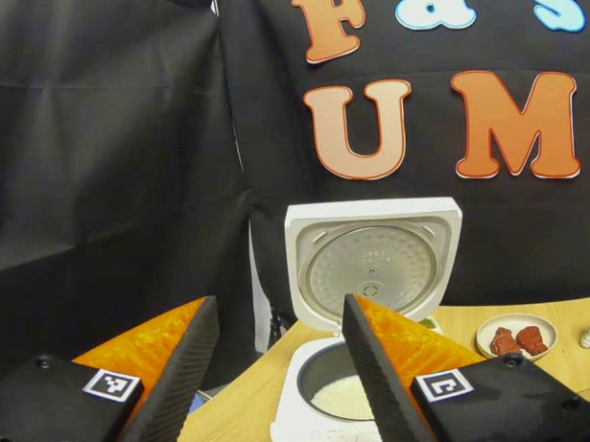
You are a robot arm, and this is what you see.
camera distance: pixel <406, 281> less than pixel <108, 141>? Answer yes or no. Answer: yes
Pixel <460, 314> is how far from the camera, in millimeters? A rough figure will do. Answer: 703
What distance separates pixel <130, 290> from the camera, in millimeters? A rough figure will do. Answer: 710
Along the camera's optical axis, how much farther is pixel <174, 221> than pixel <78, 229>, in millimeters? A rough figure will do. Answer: 283
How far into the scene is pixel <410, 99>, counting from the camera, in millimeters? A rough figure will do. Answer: 724
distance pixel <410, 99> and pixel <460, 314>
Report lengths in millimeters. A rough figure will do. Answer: 669
